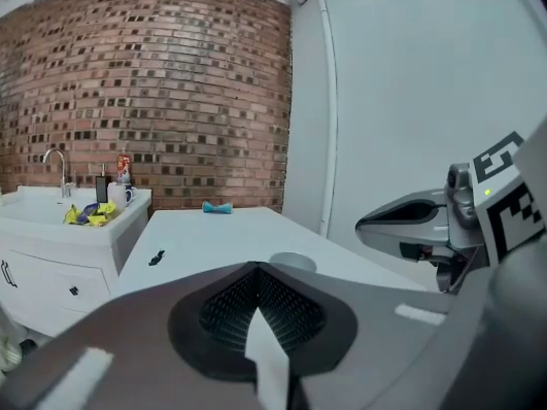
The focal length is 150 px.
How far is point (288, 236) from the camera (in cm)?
52.4
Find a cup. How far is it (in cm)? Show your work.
Location: (292, 261)
Edges: (272, 255), (316, 264)
Apparent size = √((316 - 272)² + (264 - 255)²) = 45 px
True size ≈ 7.2 cm
Distance = focal length × true size / apparent size = 150 × 7.2 / 45 = 24.0 cm
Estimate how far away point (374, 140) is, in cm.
51.4
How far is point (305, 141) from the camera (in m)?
0.883
